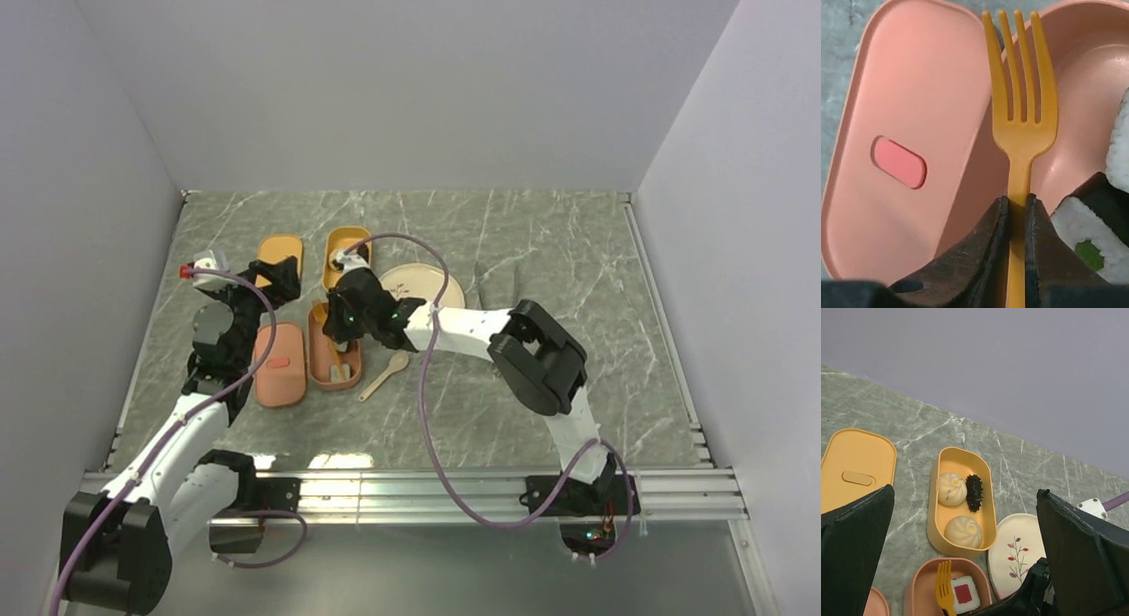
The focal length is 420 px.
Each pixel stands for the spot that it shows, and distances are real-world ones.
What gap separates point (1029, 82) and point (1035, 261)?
6.5cm

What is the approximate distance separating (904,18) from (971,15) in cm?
5.1

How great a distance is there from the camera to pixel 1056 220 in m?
0.157

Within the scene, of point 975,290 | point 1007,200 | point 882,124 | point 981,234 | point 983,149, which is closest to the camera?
point 975,290

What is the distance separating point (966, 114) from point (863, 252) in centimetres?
11.5

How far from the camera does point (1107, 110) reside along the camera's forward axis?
0.594ft

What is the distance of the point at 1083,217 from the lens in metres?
0.152

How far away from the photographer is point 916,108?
0.245m

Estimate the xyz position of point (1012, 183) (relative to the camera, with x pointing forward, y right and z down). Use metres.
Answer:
(0.142, 0.013, 0.010)

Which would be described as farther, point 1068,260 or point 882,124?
point 882,124

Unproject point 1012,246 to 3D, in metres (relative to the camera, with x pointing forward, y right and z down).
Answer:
(0.118, 0.011, 0.026)

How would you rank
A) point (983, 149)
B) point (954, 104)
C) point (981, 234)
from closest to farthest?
point (981, 234) → point (983, 149) → point (954, 104)

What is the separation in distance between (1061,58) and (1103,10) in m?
0.036

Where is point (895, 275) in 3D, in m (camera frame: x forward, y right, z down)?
(0.262, -0.047, 0.073)

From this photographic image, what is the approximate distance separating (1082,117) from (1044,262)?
0.113 metres

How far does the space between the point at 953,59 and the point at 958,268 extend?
16.1 centimetres

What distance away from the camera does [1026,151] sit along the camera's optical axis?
0.139 metres

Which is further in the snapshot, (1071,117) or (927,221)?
(927,221)

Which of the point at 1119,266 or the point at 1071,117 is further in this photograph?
the point at 1071,117

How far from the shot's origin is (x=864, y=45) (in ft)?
0.857

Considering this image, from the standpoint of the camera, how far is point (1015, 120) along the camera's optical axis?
0.458 ft

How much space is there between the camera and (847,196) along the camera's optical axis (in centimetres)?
28.0

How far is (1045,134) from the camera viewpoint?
13.7cm
